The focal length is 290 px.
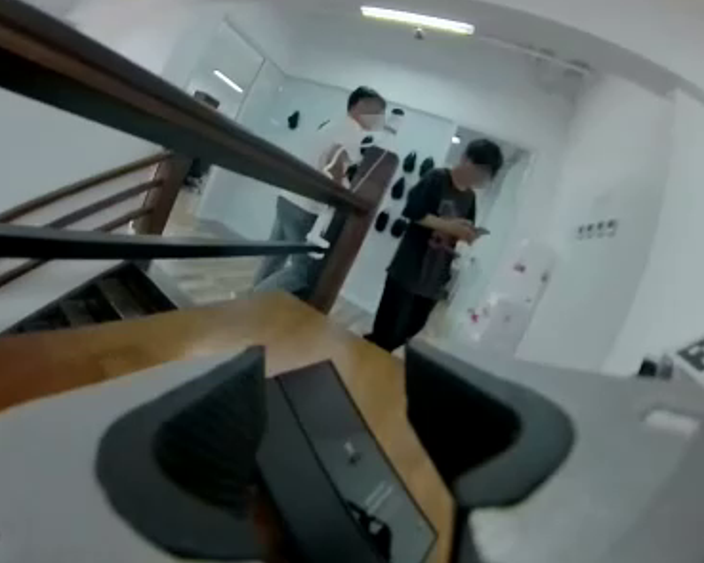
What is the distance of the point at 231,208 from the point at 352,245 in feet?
9.688

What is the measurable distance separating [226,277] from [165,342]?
7.719 feet

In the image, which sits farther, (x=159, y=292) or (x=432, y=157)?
(x=432, y=157)

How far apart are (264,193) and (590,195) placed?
3497 millimetres

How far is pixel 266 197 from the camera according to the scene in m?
3.541

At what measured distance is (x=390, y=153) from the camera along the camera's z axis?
4.140ft

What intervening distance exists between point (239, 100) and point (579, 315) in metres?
4.178

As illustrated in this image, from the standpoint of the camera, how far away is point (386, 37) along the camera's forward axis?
283.6 centimetres

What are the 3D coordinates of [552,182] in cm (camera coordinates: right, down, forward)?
(226.9, -98.5, 278.0)

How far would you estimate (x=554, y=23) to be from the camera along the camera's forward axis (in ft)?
2.981

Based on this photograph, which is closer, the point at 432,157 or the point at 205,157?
the point at 205,157

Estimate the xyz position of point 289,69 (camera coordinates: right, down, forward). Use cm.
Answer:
(-86.7, -295.4, 326.6)

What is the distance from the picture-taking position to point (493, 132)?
2832mm

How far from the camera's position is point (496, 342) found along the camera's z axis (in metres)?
2.309

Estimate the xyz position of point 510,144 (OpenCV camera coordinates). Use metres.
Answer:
(1.865, -1.479, 2.861)

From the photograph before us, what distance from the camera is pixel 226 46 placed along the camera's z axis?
2.518 meters

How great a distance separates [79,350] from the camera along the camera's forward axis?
0.225 metres

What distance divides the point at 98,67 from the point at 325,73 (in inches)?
154.08

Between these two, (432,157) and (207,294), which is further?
(432,157)

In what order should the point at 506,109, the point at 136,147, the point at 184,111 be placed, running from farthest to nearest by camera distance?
the point at 506,109 → the point at 136,147 → the point at 184,111

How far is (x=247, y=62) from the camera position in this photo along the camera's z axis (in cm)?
286.8

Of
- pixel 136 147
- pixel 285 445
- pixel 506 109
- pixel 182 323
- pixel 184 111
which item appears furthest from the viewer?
pixel 506 109

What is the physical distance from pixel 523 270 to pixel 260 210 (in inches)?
120.59
